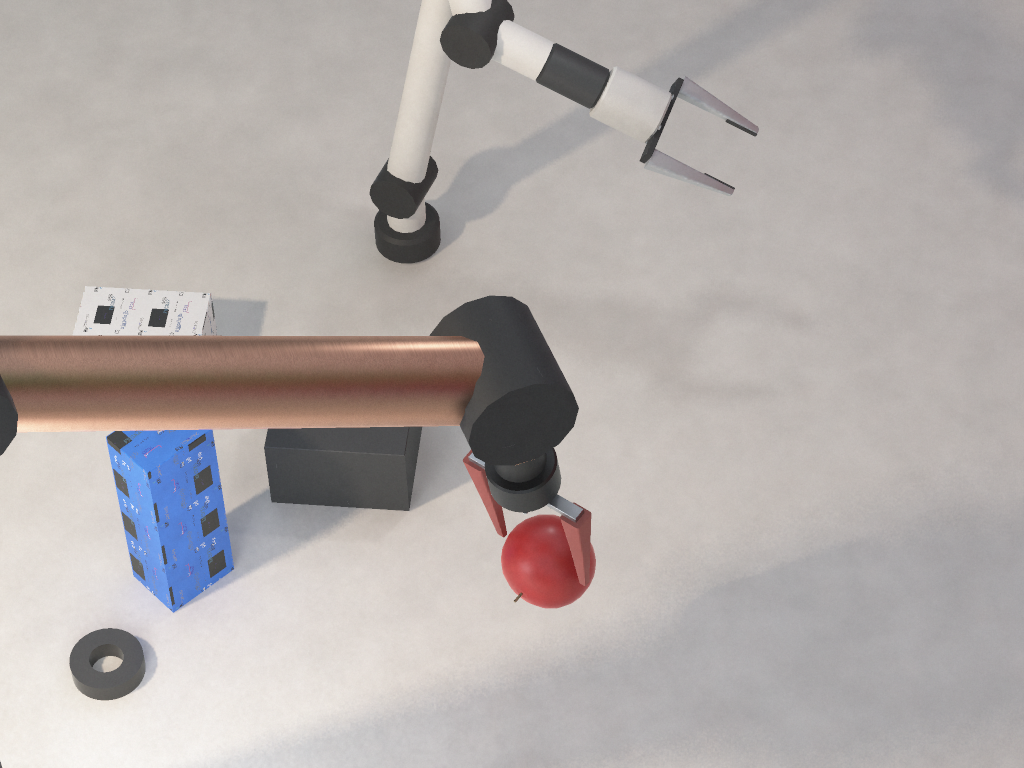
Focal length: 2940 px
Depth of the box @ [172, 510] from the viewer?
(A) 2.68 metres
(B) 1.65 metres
A
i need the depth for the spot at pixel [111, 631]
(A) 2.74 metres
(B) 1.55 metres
A
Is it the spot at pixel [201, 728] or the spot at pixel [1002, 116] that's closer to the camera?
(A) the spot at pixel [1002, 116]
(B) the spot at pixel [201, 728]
B
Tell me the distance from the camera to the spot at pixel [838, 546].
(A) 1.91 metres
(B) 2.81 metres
B
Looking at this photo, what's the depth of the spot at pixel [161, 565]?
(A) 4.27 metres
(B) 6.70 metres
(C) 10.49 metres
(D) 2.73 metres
D
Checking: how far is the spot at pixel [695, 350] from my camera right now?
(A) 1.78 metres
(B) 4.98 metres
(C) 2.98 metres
C
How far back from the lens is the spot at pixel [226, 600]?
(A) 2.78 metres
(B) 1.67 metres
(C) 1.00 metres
A
